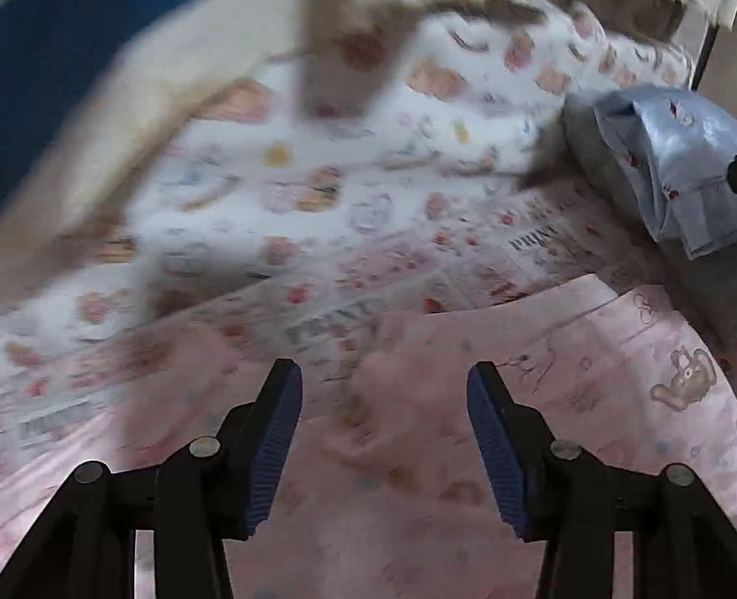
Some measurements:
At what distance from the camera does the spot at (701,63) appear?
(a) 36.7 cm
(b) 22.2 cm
(a)
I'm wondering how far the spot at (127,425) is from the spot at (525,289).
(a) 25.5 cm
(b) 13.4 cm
(a)
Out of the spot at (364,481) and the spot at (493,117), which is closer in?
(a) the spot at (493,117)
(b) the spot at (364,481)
(b)
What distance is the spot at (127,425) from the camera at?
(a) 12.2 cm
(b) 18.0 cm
(b)
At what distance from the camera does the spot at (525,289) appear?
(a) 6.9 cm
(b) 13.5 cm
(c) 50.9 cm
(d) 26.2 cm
(d)
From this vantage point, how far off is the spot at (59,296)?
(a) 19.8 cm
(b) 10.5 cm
(a)
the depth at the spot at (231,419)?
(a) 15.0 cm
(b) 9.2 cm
(b)
